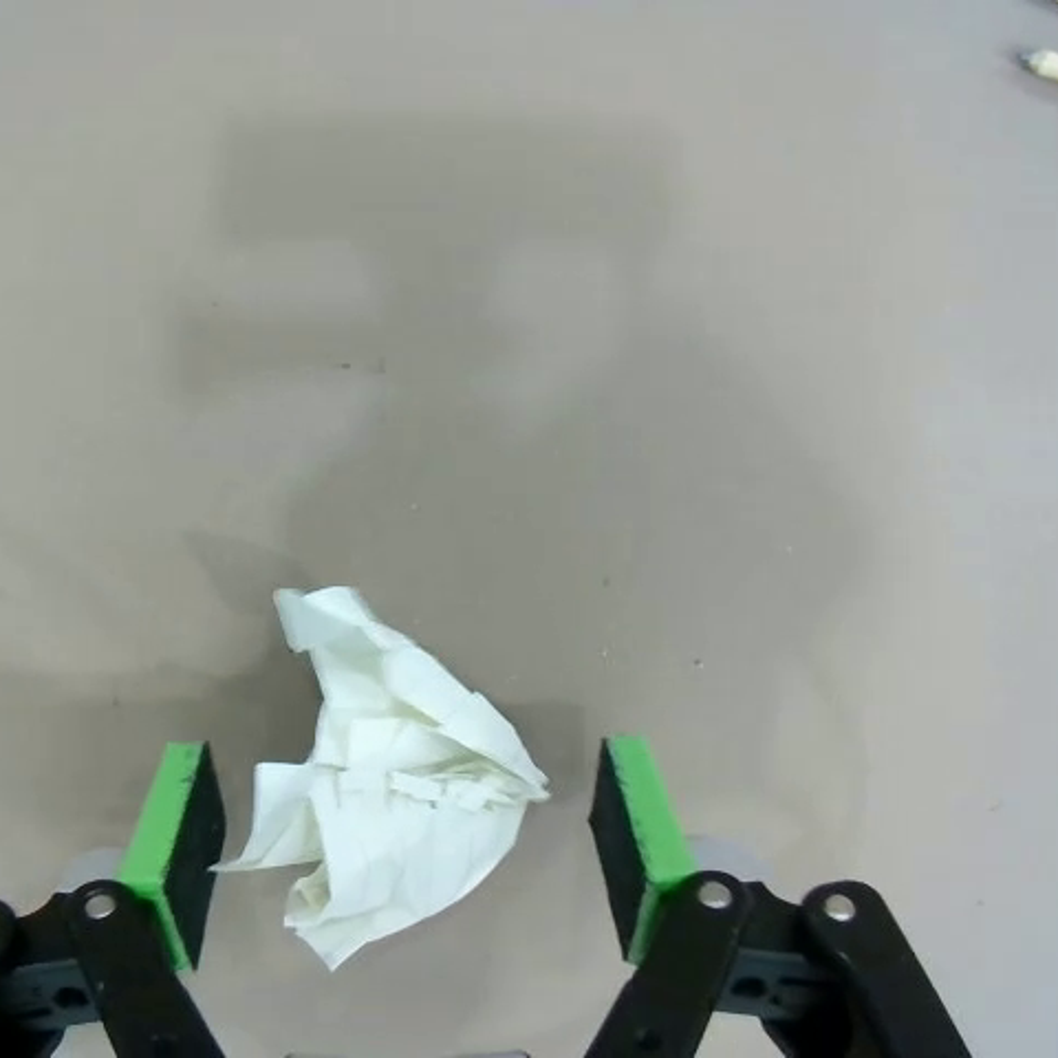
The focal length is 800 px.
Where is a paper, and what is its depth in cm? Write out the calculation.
Location: (408, 794)
Edges: (264, 868), (442, 666)
Span in pixels = √((442 − 264)² + (868 − 666)²) = 269 px
Actual span ≈ 4.7 cm
Distance from the camera = focal length × actual span / span in pixels = 800 × 4.7 / 269 = 14.0 cm
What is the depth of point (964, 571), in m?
0.147
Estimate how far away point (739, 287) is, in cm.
13.1
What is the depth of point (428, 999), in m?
0.175
